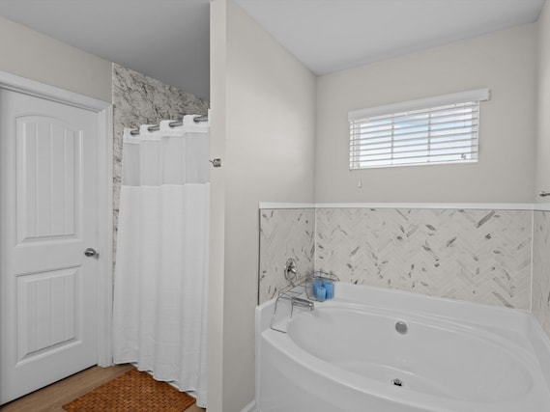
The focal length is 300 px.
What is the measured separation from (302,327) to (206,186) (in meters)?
1.13

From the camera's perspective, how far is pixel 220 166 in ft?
5.30

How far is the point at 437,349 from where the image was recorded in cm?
183

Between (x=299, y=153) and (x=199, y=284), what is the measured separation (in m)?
1.18

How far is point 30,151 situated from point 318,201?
2.07 metres

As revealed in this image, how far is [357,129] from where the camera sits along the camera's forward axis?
234cm

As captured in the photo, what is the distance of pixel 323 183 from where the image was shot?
2486 mm

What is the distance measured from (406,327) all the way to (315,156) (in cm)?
146

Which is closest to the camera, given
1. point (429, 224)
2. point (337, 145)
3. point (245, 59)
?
point (245, 59)

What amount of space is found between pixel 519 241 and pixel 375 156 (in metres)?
1.06

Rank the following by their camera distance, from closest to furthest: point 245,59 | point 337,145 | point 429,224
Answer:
point 245,59
point 429,224
point 337,145

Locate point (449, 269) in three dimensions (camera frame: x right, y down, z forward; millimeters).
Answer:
(1181, 430, 1951)

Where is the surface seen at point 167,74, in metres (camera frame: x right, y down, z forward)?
(-0.92, -1.13, 2.59)

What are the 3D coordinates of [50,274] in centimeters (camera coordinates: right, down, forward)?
(-156, 48, 213)

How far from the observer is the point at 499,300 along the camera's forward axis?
180 centimetres

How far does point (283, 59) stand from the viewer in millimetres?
2083

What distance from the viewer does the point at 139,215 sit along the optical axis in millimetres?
2246

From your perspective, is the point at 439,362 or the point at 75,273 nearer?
the point at 439,362

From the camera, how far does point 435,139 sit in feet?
6.65

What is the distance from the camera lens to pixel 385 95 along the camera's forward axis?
2204mm

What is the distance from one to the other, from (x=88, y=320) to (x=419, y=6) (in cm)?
306

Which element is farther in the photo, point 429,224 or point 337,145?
point 337,145
